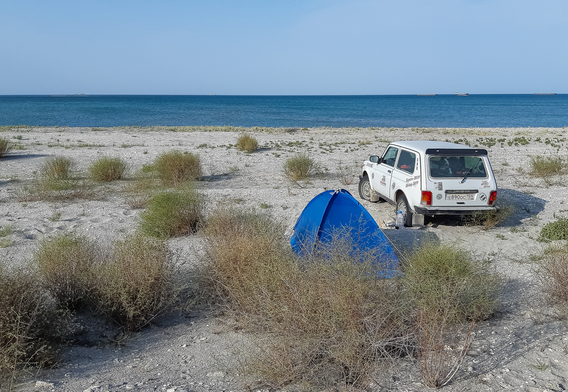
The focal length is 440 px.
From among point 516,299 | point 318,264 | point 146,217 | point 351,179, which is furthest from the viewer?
point 351,179

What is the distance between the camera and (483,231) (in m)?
8.57

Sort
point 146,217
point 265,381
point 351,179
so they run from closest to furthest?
point 265,381, point 146,217, point 351,179

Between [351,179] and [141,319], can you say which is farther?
[351,179]

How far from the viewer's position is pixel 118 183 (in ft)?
43.2

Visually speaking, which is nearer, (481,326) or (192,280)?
(481,326)

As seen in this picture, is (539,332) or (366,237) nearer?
(539,332)

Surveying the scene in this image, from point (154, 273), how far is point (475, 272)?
386 centimetres

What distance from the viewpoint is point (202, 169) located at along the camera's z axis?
15.1m

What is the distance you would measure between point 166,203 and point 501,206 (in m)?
7.31

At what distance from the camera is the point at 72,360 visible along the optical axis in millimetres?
4415

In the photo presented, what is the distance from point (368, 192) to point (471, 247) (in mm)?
4261

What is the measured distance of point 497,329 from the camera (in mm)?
4872

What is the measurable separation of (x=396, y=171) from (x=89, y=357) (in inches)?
270

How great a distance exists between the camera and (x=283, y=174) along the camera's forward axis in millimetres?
14640

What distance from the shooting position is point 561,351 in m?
4.34

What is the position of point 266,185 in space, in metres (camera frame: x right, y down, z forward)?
(-0.52, -0.31, 13.10)

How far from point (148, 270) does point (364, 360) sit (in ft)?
8.73

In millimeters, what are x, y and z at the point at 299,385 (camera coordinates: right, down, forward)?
(130, 1616, 3802)

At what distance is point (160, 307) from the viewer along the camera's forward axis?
5325 millimetres

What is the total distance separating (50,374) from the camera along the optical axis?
4084 mm

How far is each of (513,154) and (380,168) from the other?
1216 centimetres

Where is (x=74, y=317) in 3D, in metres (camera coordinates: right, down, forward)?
(-2.42, 1.41, 5.22)
